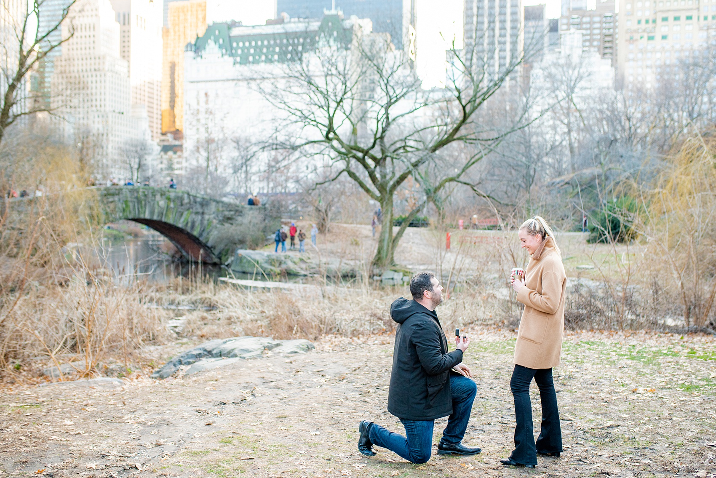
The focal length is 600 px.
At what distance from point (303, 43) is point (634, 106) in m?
30.8

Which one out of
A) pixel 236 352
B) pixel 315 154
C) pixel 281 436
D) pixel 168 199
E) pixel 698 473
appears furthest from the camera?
pixel 168 199

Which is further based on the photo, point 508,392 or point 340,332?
point 340,332

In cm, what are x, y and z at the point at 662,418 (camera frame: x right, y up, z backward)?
(258, -152, -507)

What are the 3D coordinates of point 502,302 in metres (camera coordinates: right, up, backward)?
(2.73, -1.20, -11.29)

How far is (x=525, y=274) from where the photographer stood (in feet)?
13.7

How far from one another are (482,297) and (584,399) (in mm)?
5891

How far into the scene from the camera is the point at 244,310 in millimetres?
12562

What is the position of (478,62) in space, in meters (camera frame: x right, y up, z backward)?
(4.38, 6.43, -21.83)

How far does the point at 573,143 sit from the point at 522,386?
42.9 meters

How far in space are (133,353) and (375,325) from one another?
13.8ft

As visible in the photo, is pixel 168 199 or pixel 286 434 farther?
pixel 168 199

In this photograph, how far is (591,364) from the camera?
7.20 meters

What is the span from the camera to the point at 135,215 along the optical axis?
85.9ft

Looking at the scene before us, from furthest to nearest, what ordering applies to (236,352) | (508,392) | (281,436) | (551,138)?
(551,138), (236,352), (508,392), (281,436)

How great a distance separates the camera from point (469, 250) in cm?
1325

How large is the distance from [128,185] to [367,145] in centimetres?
1085

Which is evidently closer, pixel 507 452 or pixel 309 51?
pixel 507 452

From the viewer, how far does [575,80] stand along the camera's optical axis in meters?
39.0

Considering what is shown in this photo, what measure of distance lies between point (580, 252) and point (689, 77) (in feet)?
102

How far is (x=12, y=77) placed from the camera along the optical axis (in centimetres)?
1573

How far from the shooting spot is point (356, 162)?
3509 centimetres

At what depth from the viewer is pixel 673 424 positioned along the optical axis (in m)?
4.91
